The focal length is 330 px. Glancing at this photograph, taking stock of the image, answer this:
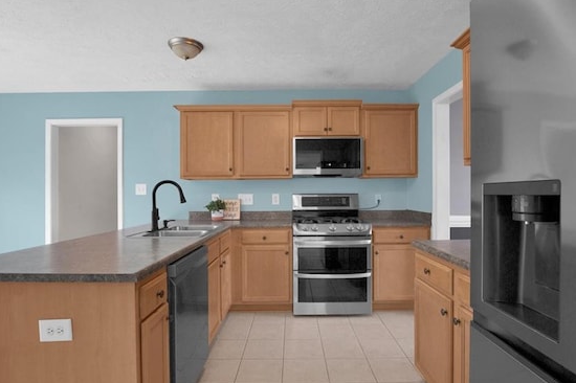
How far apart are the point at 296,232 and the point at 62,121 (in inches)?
117

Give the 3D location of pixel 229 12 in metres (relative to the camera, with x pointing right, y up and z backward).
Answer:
(-0.37, 1.15, -2.10)

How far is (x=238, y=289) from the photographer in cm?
320

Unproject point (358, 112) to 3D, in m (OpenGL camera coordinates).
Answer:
(0.74, 0.82, -3.39)

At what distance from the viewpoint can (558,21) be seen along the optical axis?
66cm

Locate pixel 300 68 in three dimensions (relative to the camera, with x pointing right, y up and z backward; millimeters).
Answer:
(115, 1144, -3041)

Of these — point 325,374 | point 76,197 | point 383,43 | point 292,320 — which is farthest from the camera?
point 76,197

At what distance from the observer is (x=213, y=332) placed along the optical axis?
239 cm

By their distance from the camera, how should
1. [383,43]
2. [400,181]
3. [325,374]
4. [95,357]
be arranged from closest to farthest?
[95,357] → [325,374] → [383,43] → [400,181]

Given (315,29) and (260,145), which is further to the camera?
(260,145)

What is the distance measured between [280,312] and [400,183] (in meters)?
1.95

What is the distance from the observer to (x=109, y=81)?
11.2 feet

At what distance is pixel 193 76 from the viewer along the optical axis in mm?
3308

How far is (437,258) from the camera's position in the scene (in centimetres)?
166

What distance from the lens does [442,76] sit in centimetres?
286

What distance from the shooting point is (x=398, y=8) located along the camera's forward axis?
205 centimetres

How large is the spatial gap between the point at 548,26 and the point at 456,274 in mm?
1083

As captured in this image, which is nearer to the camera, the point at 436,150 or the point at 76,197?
the point at 436,150

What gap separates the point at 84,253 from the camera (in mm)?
1563

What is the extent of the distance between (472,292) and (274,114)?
9.10 feet

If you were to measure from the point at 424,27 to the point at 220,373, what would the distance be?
274cm

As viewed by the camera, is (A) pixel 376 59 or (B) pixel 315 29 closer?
(B) pixel 315 29

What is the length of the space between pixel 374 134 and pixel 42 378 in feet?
10.2
